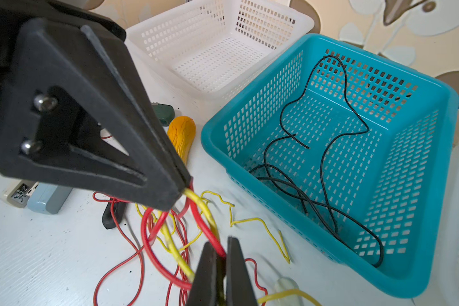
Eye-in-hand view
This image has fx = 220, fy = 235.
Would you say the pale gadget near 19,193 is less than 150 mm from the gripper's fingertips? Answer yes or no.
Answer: no
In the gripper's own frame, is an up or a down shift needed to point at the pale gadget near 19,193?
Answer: down
